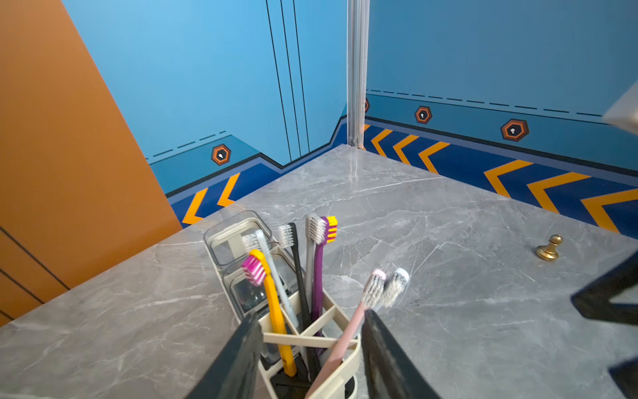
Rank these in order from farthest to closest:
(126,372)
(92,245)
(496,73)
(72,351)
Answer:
(496,73) > (92,245) > (72,351) > (126,372)

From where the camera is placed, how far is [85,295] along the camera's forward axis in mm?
378

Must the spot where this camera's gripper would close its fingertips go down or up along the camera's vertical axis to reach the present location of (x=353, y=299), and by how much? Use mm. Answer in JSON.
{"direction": "down", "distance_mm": 93}

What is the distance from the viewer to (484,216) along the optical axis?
436mm

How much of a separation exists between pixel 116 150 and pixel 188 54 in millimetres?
202

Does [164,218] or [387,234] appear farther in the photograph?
[164,218]

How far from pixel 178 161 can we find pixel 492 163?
0.706 meters

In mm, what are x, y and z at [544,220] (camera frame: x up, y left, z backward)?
(-44, -428, -412)

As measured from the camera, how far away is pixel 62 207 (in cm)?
36.2

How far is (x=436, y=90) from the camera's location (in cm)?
55.8

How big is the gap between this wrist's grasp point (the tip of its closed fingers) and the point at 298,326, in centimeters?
12.9

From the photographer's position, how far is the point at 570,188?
1.474 feet

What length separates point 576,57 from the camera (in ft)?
1.245

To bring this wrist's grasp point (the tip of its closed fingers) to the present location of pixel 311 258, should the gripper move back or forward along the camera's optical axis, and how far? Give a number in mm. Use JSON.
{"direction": "forward", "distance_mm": 109}

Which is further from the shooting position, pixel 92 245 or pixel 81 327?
pixel 92 245

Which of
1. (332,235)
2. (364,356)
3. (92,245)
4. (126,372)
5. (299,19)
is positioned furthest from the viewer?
(299,19)

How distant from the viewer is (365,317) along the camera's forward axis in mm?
91

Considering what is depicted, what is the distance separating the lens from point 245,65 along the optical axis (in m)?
0.480

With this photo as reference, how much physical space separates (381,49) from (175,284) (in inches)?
27.98

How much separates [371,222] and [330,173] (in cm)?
20.8

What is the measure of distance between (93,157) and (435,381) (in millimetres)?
568

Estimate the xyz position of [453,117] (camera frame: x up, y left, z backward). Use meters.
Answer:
(0.181, -0.349, -0.554)

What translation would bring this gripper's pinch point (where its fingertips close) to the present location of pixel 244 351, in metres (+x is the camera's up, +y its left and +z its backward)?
(0.003, 0.022, 0.022)

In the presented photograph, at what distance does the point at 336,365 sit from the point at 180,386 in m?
0.215

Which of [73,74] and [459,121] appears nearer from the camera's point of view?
[73,74]

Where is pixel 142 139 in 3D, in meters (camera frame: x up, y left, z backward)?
(0.094, 0.307, -0.403)

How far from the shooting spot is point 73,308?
36.0cm
